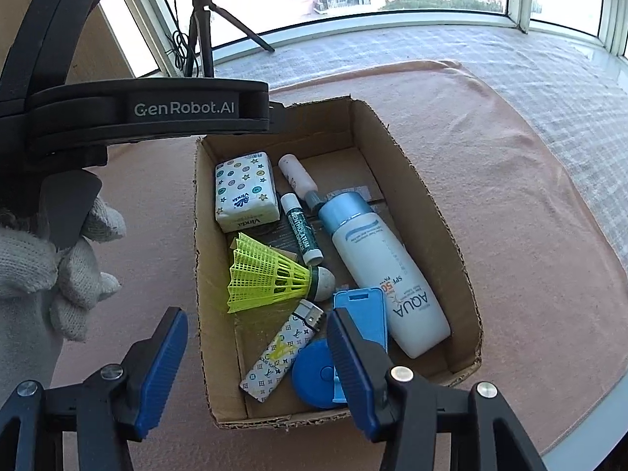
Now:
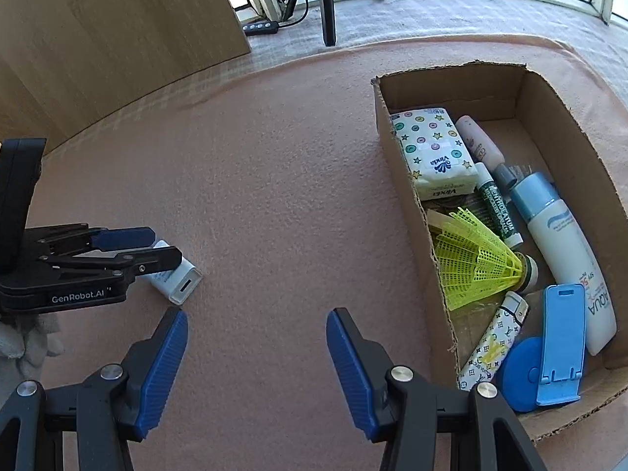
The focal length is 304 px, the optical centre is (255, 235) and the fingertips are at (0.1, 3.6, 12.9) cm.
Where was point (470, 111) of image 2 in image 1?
[295, 150]
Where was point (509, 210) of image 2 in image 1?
[310, 230]
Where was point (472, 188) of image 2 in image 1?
[276, 216]
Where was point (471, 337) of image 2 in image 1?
[267, 338]
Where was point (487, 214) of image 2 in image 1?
[293, 236]
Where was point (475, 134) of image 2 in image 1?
[290, 170]
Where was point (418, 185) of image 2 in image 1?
[220, 219]
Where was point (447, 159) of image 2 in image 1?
[246, 195]
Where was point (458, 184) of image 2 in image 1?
[257, 214]
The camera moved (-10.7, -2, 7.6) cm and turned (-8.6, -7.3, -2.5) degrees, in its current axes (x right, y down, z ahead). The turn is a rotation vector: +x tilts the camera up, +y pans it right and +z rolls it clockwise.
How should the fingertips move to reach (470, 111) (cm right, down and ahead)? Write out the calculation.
Same point in image 1: (295, 150)
Lens distortion: too large to triangulate
Depth ≈ 20.9 cm
Right of the camera ≈ 19.6 cm
Down from the camera ≈ -11.3 cm
From the fingertips = (right, down, depth) - fingertips = (19.6, -11.3, 20.9) - (0.1, 3.6, 12.9) = (19.5, -14.9, 8.0) cm
Between the fingers? no
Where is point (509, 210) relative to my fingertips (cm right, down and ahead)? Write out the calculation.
Same point in image 1: (310, 230)
Lens distortion: too large to triangulate
Depth ≈ 16.3 cm
Right of the camera ≈ 18.4 cm
Down from the camera ≈ -1.8 cm
From the fingertips = (right, down, depth) - fingertips = (18.4, -1.8, 16.3) - (0.1, 3.6, 12.9) = (18.3, -5.4, 3.4) cm
Between the fingers? no
